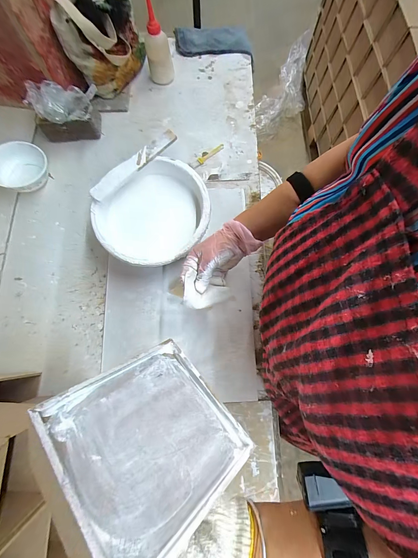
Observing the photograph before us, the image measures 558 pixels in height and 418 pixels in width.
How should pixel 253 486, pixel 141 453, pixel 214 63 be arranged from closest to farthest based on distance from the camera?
1. pixel 141 453
2. pixel 253 486
3. pixel 214 63

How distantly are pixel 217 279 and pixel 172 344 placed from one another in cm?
20.8

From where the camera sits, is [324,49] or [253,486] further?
[324,49]

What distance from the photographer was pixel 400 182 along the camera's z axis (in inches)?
5.70

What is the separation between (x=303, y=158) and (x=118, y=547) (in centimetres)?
162.2

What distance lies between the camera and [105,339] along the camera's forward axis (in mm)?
502

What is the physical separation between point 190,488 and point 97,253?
19.27 inches

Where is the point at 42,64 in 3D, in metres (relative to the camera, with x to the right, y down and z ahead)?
(-0.337, -0.436, 0.510)

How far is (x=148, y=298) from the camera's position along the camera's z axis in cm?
51.8

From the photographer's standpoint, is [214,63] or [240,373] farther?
[214,63]

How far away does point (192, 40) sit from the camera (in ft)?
2.228

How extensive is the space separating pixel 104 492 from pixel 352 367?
166mm

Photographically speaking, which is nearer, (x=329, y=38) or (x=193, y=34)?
(x=193, y=34)

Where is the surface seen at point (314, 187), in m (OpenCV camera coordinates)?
(0.158, -0.136, 0.360)

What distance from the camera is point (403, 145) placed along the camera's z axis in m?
0.141

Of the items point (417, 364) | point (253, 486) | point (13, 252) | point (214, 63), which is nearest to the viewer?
point (417, 364)

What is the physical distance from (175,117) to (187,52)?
8.73 inches

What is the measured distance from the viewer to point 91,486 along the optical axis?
5.88 inches

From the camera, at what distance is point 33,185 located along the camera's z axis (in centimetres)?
55.0

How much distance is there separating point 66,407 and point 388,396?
198mm

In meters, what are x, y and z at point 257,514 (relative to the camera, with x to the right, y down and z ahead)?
(0.051, 0.241, 0.260)

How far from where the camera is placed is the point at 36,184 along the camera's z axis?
0.552 m

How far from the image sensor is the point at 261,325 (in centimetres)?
26.4
